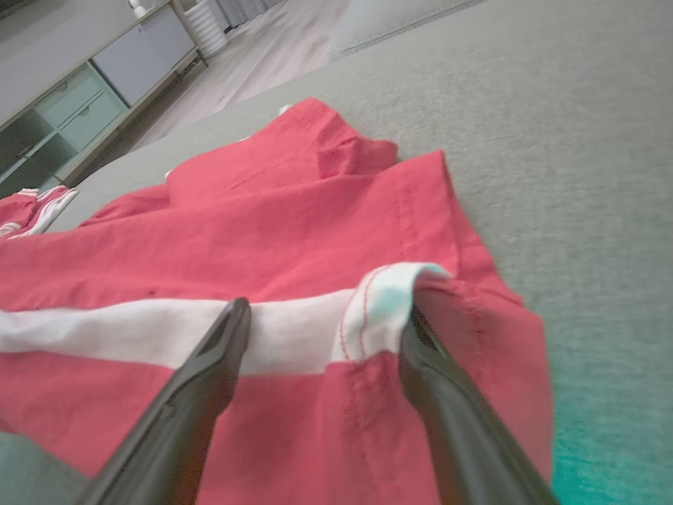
Along the camera's viewing axis, the point at (251, 364) is 10.4 cm out.
The camera sees the point at (355, 77) at a depth of 26.8 cm.
Taking the point at (539, 372) as the reference, the point at (55, 150) is farther away by 169.4 cm.
The straight-line distance between the point at (55, 150) and the point at (355, 77) is 219.4 cm.
